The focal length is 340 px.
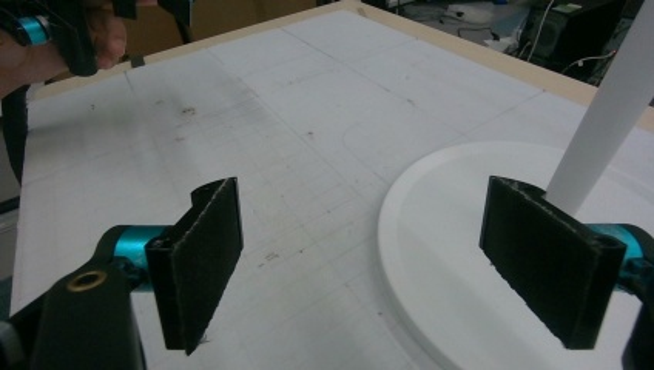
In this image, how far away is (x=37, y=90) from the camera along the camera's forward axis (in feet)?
1.513

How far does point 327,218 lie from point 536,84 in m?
0.296

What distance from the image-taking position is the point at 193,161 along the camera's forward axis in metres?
0.320

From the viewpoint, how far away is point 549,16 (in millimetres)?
1313

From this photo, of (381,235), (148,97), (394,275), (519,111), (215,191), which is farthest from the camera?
(148,97)

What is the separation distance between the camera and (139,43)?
5.236 ft

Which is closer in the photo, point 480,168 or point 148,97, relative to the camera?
point 480,168

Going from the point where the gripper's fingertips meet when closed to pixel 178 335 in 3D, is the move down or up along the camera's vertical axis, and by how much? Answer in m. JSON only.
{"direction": "down", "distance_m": 0.023}

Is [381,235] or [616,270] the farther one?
[381,235]

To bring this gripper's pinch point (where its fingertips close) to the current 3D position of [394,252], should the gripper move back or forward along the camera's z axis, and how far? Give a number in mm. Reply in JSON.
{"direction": "forward", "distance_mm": 99}

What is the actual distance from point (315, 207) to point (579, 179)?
0.167 m

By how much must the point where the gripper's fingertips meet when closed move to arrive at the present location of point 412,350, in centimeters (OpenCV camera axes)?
(3.7, 8.0, 6.6)

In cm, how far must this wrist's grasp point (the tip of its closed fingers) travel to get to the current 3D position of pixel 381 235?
11.7

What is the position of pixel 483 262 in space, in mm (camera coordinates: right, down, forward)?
(94, 46, 199)

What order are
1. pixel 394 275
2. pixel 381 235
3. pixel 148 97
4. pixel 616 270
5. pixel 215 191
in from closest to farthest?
pixel 616 270
pixel 215 191
pixel 394 275
pixel 381 235
pixel 148 97

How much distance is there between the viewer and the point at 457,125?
32.3 cm

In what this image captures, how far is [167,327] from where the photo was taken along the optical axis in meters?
0.069

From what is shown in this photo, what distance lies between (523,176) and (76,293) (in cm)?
27.3

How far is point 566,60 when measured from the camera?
1401 millimetres

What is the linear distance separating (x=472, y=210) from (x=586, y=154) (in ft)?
0.266

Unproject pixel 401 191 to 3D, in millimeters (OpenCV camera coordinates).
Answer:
(57, 4, 250)

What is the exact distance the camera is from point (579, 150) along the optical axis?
162 mm

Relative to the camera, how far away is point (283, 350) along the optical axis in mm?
185

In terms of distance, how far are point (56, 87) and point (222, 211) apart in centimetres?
53.0

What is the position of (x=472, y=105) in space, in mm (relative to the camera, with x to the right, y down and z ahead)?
(153, -83, 346)

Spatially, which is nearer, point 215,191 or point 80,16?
point 215,191

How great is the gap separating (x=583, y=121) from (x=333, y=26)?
0.465 m
